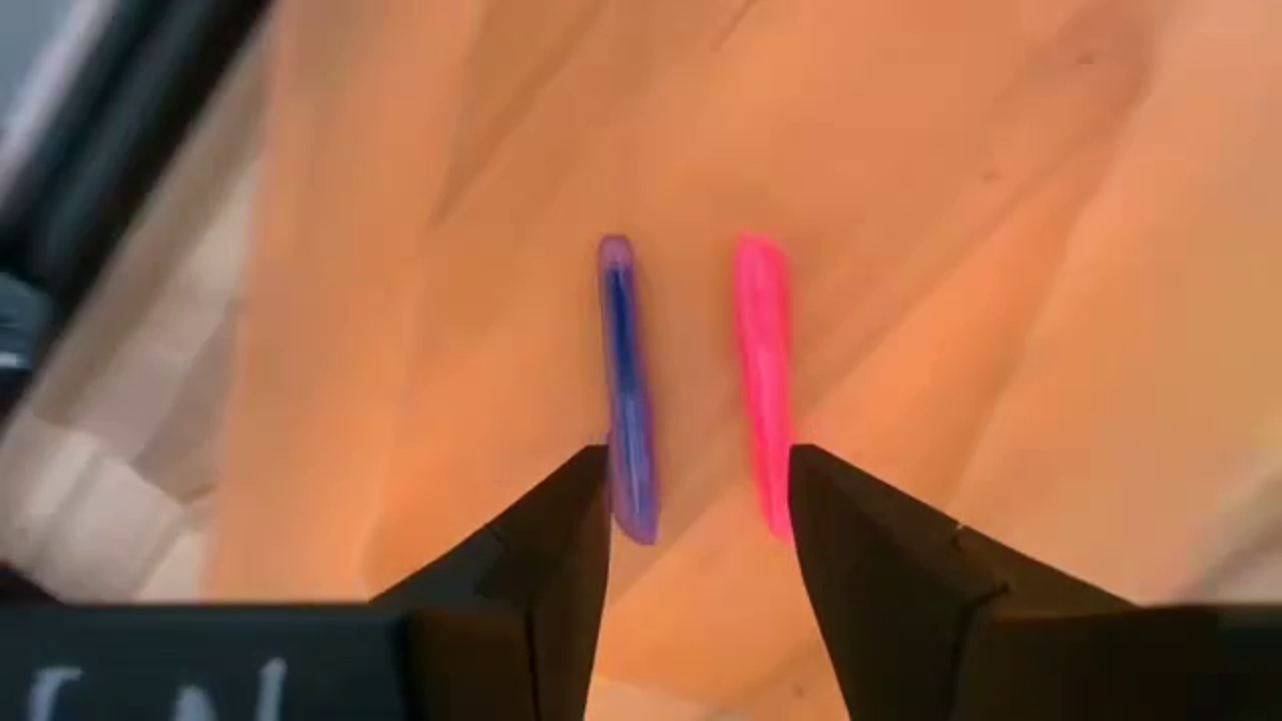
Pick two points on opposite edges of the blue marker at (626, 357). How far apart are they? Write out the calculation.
Real span ≈ 8.9 cm
Endpoints: (620, 234), (637, 540)
Span in pixels = √((637 − 620)² + (540 − 234)²) = 306 px
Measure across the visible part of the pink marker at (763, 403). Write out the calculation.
Real span ≈ 8.6 cm
Endpoints: (759, 234), (767, 525)
Span in pixels = √((767 − 759)² + (525 − 234)²) = 291 px
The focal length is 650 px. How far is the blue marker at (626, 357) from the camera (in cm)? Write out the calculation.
Distance = focal length × real span / span in pixels = 650 × 8.9 / 306 = 18.9 cm
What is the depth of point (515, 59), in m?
0.166
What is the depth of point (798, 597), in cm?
20.3
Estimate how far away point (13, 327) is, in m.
0.167
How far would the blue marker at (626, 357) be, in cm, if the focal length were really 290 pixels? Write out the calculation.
Distance = focal length × real span / span in pixels = 290 × 8.9 / 306 = 8.4 cm
